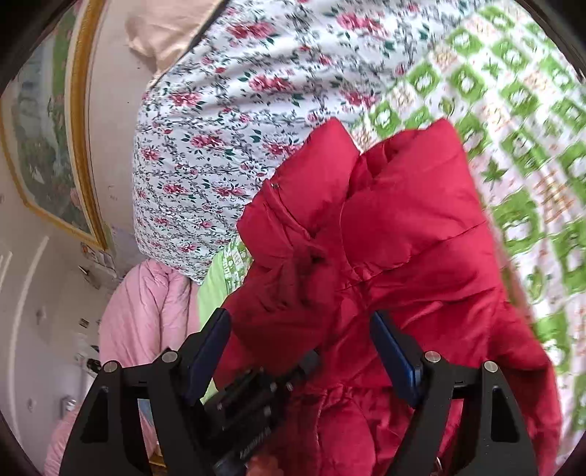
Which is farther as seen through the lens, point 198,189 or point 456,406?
point 198,189

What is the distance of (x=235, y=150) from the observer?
33.8 centimetres

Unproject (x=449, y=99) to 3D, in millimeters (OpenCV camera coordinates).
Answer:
(161, -160, 154)

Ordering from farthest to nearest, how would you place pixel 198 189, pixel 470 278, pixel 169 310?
1. pixel 169 310
2. pixel 198 189
3. pixel 470 278

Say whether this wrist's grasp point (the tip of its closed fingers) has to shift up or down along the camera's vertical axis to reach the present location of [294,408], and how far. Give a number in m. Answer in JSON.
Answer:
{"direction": "down", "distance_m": 0.148}

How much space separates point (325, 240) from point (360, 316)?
0.079 metres

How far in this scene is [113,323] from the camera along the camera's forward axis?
2.032 ft

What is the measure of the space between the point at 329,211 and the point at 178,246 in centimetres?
50.7

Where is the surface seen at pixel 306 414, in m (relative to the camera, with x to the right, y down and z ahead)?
(0.010, 0.175, 0.194)

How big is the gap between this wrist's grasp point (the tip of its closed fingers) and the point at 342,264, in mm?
88

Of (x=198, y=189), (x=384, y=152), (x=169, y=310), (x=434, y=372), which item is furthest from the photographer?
(x=169, y=310)

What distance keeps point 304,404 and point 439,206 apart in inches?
9.06

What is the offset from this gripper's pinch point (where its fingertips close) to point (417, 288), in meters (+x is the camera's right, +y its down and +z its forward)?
(0.087, -0.009, 0.017)

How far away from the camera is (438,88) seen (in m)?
0.161

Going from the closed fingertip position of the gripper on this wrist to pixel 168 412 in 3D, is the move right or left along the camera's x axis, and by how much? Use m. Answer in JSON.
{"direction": "left", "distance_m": 0.041}

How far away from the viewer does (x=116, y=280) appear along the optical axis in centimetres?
169.1

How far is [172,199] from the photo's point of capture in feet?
1.420

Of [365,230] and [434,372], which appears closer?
[434,372]

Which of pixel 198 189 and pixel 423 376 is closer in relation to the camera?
pixel 423 376

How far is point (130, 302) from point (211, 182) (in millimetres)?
629

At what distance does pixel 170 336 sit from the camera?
0.678 metres

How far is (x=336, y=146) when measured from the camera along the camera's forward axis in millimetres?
246

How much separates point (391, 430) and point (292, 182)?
0.939ft

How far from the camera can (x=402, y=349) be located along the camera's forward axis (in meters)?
0.081

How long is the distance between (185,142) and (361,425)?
1.477 ft

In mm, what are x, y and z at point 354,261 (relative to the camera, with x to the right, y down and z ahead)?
(50, 10, 191)

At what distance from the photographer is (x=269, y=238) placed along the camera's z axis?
1.132 feet
